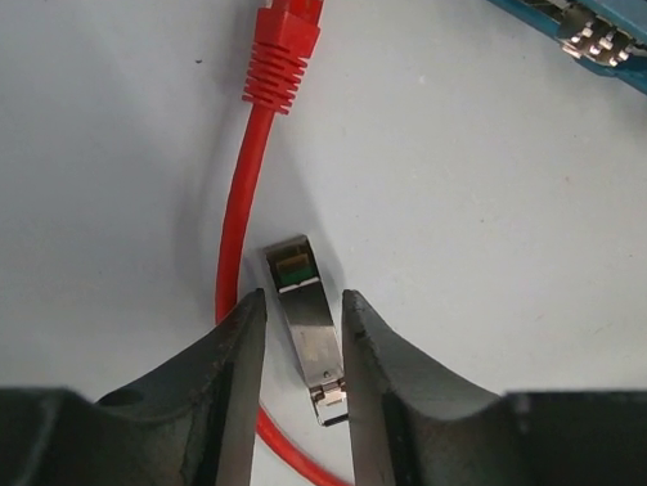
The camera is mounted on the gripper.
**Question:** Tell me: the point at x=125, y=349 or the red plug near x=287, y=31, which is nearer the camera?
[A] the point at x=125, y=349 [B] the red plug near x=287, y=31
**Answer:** [B]

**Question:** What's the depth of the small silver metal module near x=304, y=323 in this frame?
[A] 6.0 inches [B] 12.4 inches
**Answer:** [A]

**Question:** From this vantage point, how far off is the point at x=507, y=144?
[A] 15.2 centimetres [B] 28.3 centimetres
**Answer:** [A]

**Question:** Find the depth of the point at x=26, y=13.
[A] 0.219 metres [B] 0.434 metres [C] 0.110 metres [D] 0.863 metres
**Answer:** [C]

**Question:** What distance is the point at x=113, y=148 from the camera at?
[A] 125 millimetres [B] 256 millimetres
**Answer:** [A]

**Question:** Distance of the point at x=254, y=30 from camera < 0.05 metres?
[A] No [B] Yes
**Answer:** [A]

